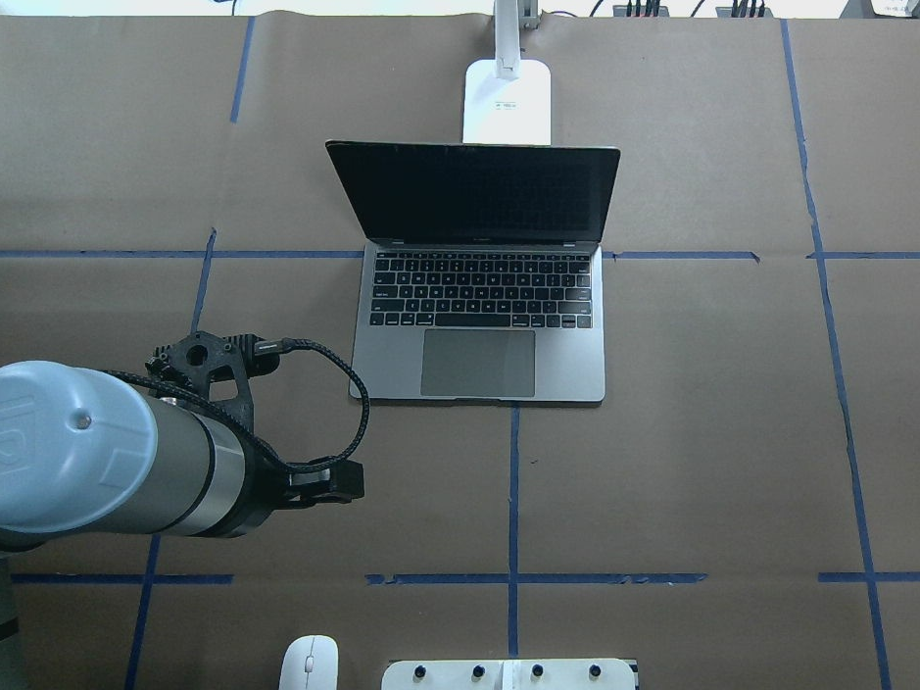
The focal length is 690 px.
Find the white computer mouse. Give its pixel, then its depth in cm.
(310, 661), 70.5 cm
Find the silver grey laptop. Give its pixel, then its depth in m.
(482, 274), 0.877 m
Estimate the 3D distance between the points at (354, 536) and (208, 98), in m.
0.656
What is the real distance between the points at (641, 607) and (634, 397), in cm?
23.6
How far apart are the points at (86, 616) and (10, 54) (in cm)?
82.4
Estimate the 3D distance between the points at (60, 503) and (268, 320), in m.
0.583
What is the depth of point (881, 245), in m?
0.903
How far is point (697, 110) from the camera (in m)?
0.981
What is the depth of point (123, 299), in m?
0.867
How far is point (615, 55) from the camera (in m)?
1.019
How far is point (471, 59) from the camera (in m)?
1.002
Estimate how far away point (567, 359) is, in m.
0.837
